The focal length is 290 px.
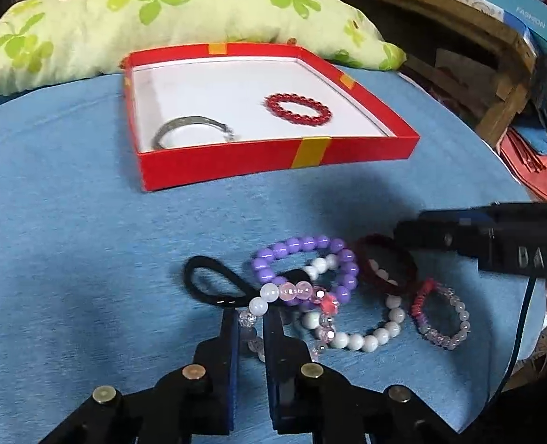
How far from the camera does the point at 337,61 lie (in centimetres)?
47.1

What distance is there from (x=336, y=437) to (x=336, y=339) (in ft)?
0.304

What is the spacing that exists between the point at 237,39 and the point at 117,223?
34.5 centimetres

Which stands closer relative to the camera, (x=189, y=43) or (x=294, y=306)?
(x=294, y=306)

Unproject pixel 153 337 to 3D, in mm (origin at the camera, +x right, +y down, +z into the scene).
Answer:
(-59, 58, 126)

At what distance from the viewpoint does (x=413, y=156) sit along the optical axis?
0.292 m

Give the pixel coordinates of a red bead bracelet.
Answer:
(298,108)

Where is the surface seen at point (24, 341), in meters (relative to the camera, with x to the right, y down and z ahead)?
(-0.135, 0.063, 0.102)

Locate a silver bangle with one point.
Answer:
(195, 132)

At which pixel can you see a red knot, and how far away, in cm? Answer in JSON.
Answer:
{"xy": [438, 314], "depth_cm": 16.7}

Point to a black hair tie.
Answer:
(209, 276)

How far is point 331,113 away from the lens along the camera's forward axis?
0.288 m

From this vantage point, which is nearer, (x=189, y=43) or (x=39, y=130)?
(x=39, y=130)

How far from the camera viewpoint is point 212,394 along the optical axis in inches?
2.78

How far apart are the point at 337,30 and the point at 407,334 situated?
1.610 feet

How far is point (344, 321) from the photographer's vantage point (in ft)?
0.496

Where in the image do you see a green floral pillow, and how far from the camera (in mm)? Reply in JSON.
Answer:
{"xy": [172, 24], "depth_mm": 317}

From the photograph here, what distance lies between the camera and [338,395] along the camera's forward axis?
0.214 feet

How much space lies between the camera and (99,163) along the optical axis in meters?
0.196

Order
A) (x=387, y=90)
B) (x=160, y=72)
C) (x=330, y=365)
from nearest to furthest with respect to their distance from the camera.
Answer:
(x=330, y=365) → (x=160, y=72) → (x=387, y=90)

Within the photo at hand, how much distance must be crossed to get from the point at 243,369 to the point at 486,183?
1.263ft

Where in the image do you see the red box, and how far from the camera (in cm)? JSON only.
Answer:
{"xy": [279, 155], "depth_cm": 20.6}

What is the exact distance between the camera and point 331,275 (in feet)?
0.549
